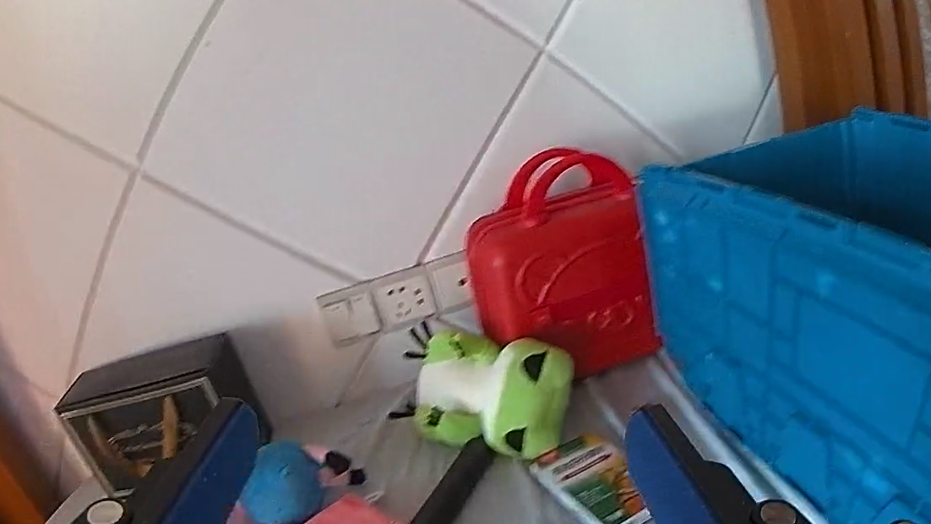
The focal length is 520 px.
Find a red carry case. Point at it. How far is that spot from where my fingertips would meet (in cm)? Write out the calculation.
Where the fingertips would meet: pixel (434, 399), depth ≈ 13.1 cm
Red carry case: pixel (556, 276), depth ≈ 60.9 cm
Ahead = object depth - fingertip depth = 60.9 - 13.1 = 47.8 cm
Right of the fingertips ≈ 14.4 cm
Down from the fingertips ≈ -2.0 cm
Total distance = √(ahead² + right² + down²) = √(47.8² + 14.4² + (-2.0)²) = 50.0 cm
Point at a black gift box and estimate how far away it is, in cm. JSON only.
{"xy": [143, 411], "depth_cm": 59.1}
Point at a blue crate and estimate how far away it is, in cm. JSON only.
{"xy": [860, 370], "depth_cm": 24.2}
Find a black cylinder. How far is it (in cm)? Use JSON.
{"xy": [451, 492], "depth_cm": 52.3}
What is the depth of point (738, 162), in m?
0.496
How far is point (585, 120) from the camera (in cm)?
73.6
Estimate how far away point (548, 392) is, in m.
0.544
